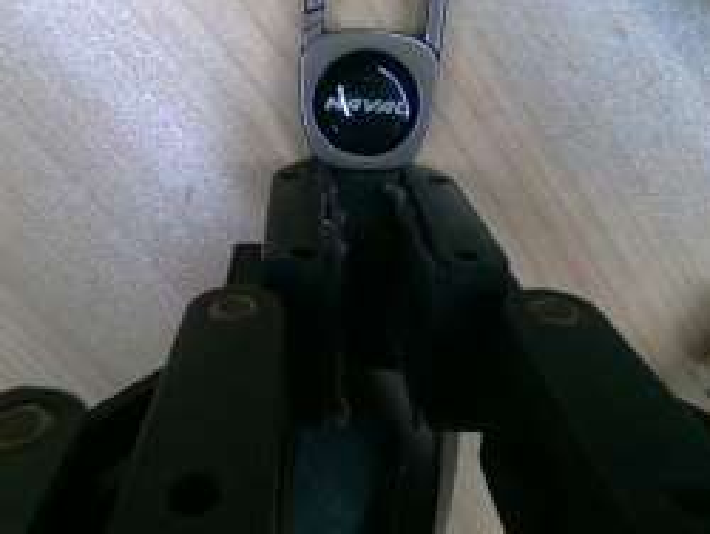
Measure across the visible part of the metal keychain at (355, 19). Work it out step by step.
True size ≈ 2.1 cm
Endpoints: (305, 14), (441, 28)
Apparent size = √((441 − 305)² + (28 − 14)²) = 137 px
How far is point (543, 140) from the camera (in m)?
0.103
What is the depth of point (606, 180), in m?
0.105
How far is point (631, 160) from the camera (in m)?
0.104
